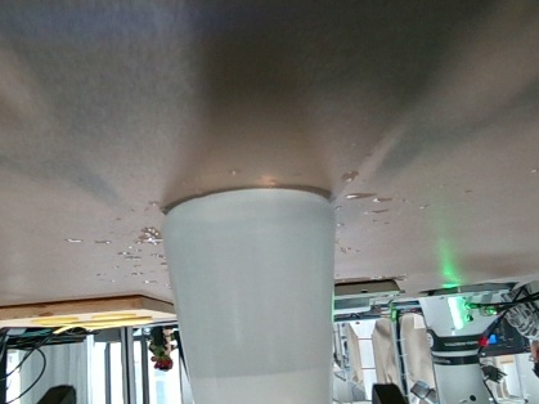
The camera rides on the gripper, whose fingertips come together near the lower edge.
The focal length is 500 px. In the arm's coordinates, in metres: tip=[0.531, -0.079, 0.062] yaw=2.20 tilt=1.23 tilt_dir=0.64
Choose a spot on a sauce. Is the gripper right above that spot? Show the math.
Sauce: pixel (254, 323)
Where the gripper would land: (218, 259)
Error right in the picture ≈ 0.011 m
Error up in the picture ≈ -0.004 m
Picture right, in the arm's axes = (cos(yaw), sin(yaw)) = (cos(2.20), sin(2.20)) = (-0.589, 0.808)
Picture up, in the arm's axes = (-sin(yaw), cos(yaw)) = (-0.808, -0.589)
Move = error right × picture right + error up × picture up = 0.011 × (-0.589, 0.808) + (-0.004) × (-0.808, -0.589) = (-0.003, 0.011) m
Target = tip + move = (0.531, -0.079) + (-0.003, 0.011) = (0.528, -0.068) m
Distance to move = √((-0.003)² + 0.011²) = 0.011 m
Lined up (within 0.02 m)? 0.011 < 0.02, so yes
